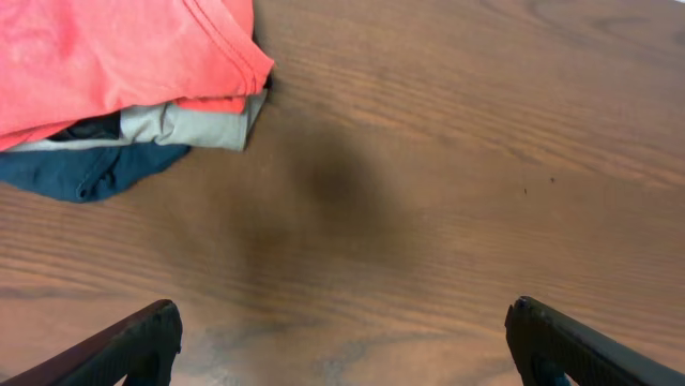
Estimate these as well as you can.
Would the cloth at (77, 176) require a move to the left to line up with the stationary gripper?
no

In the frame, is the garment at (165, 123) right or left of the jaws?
left

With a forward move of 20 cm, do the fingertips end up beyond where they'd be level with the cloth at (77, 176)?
yes

